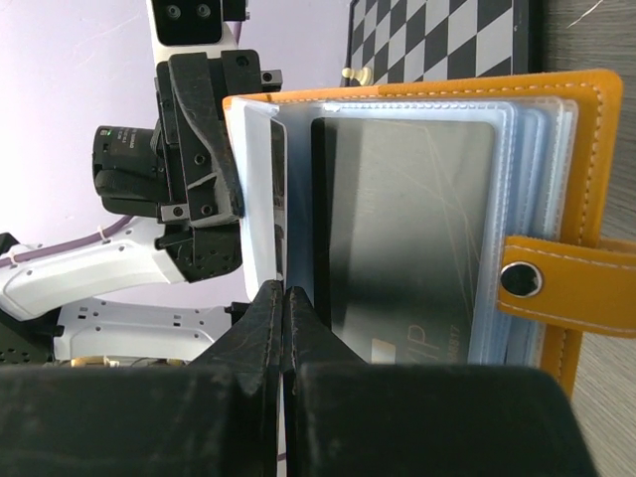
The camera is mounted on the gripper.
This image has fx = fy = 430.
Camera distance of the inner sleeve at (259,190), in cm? 16.4cm.
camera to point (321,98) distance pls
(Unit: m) The camera is 0.140m from point (321,98).
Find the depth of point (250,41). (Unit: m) Estimated at 0.669m.
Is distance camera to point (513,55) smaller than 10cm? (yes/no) no
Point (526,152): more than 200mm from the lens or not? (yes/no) no
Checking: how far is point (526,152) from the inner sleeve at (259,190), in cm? They're about 9.6cm apart.
